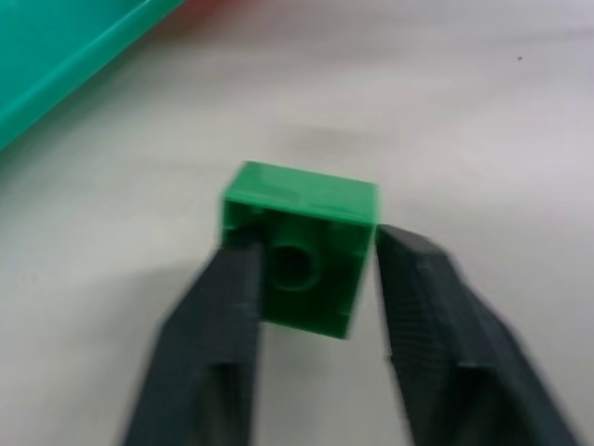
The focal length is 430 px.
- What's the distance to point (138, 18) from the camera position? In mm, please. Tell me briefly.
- The range from the camera to point (138, 18) is 119 mm.
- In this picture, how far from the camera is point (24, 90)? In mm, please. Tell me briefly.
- From the lens, point (24, 90) is about 102 mm away.
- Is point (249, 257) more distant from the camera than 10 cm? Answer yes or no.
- no
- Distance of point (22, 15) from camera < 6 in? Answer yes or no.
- yes
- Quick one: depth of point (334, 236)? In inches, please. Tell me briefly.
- Looking through the camera, point (334, 236) is about 3.5 in away.
